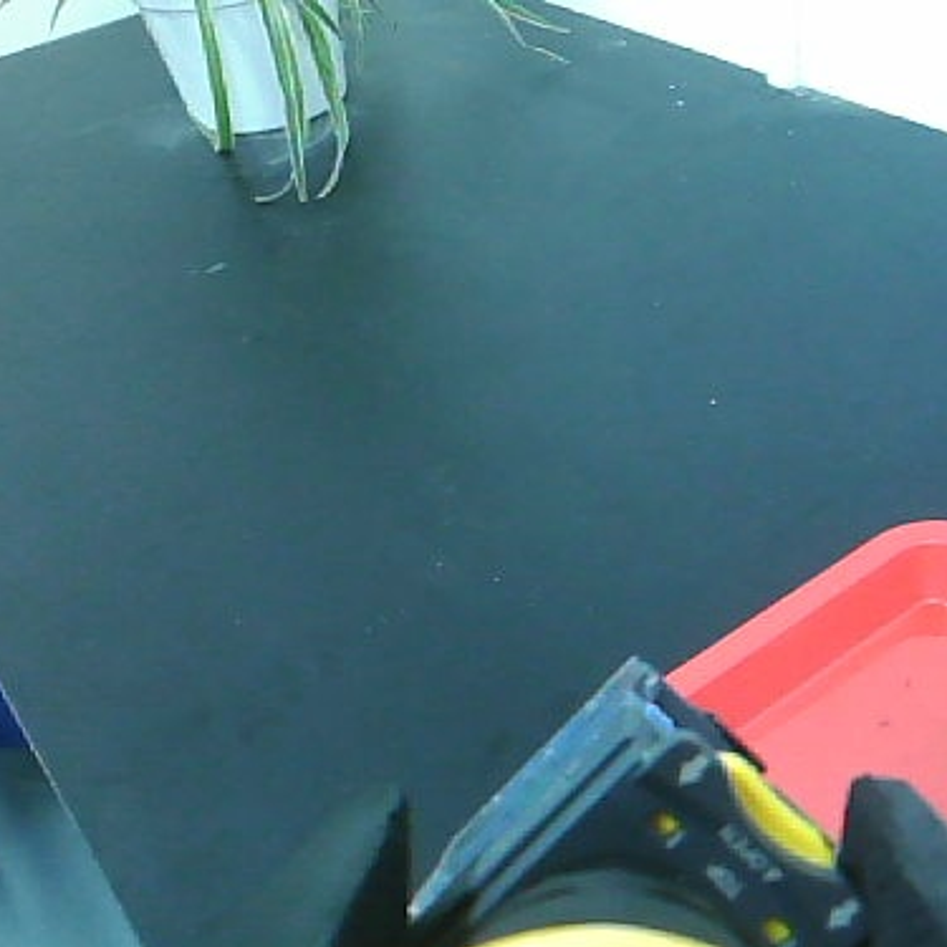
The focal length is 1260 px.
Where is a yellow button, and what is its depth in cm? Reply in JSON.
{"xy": [763, 801], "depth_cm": 11.6}
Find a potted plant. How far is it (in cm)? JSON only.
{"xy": [258, 64], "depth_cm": 102.3}
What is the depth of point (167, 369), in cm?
80.0
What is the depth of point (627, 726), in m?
0.12
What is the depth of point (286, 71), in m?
0.94
